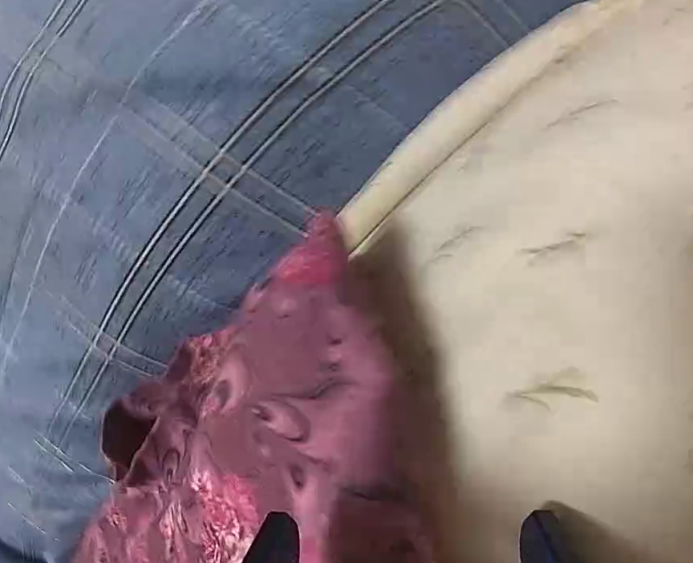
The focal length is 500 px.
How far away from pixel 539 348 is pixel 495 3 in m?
0.18

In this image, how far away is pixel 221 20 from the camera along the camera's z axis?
0.22m

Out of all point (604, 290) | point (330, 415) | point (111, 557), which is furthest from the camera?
point (111, 557)

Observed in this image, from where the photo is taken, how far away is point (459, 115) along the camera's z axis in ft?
0.76

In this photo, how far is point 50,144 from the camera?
0.26 meters

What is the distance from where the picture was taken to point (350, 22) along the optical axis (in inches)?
8.62

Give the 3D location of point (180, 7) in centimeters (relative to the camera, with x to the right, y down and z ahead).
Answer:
(-8.6, -14.5, 21.6)

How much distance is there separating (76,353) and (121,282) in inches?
3.23

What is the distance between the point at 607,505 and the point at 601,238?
2.89 inches

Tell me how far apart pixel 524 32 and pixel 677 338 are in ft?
0.62

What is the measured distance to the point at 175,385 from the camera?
30.3 cm

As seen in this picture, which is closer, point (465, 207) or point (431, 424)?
point (431, 424)

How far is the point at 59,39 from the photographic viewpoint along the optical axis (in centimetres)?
22.9

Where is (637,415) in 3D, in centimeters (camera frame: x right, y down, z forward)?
(6.3, 2.7, 9.1)

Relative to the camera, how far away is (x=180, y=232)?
28.7 cm

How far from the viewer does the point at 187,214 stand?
0.922ft
